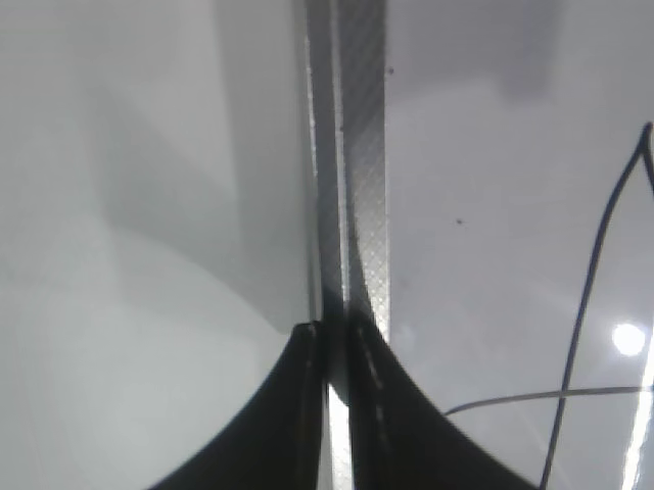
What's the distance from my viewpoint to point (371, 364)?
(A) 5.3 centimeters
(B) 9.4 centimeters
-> B
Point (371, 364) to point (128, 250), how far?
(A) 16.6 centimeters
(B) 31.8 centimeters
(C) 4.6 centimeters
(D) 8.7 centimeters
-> D
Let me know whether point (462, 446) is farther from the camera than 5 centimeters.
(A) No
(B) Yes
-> B
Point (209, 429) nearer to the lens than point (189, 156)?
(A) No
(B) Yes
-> A
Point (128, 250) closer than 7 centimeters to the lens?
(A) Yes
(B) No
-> B
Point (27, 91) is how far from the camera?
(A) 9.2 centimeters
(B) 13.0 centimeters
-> B
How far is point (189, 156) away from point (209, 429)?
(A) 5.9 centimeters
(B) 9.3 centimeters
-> B
